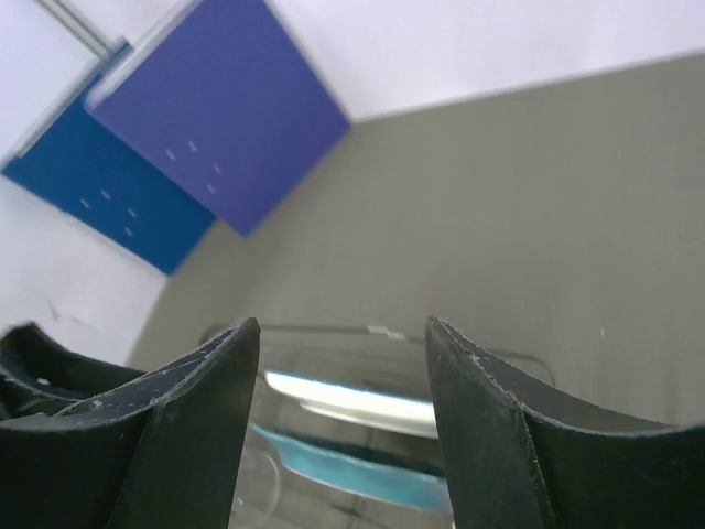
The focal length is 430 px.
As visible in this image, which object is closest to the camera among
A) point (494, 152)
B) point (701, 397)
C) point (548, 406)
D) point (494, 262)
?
point (548, 406)

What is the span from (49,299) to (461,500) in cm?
86.7

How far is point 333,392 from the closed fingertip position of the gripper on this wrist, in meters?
0.154

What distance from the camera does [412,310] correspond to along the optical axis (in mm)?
538

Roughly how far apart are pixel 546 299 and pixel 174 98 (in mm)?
557

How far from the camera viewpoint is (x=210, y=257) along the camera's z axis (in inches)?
32.10

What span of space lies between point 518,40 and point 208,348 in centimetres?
62.5

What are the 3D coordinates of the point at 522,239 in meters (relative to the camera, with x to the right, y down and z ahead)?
(0.202, -0.034, 0.510)

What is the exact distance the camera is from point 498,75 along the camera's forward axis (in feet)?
2.069

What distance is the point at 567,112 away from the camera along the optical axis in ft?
1.864

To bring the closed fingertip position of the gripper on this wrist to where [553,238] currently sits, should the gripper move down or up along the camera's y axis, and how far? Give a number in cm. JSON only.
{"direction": "up", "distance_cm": 5.4}

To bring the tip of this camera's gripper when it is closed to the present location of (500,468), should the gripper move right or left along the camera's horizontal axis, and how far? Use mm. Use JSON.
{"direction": "right", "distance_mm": 31}

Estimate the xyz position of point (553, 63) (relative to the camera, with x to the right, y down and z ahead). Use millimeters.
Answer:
(277, -282, 589)

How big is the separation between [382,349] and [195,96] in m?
0.448

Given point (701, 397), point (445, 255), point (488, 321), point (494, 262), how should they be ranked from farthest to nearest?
point (445, 255) > point (494, 262) > point (488, 321) > point (701, 397)

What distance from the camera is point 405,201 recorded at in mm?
636

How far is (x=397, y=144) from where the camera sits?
707mm

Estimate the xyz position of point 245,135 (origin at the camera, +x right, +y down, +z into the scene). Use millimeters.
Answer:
(-173, -214, 692)

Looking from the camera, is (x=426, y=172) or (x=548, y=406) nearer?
(x=548, y=406)

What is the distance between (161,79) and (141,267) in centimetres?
43.8

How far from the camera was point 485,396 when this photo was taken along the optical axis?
0.086 metres

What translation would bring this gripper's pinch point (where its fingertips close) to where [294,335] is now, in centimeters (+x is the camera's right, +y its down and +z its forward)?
(-7.8, 7.6, 46.5)

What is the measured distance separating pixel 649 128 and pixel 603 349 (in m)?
0.279

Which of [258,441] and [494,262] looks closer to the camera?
[494,262]

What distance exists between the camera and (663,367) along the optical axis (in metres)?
0.379

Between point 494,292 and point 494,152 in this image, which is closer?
point 494,292

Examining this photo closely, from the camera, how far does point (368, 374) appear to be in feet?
1.718
